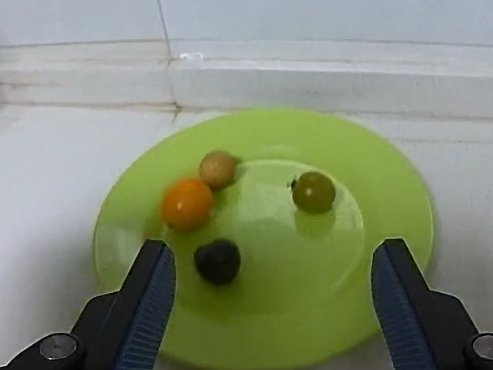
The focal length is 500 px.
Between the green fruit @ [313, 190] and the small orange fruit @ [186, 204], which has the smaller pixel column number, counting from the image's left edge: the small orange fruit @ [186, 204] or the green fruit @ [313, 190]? the small orange fruit
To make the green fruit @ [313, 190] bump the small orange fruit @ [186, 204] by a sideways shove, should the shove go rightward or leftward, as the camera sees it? leftward
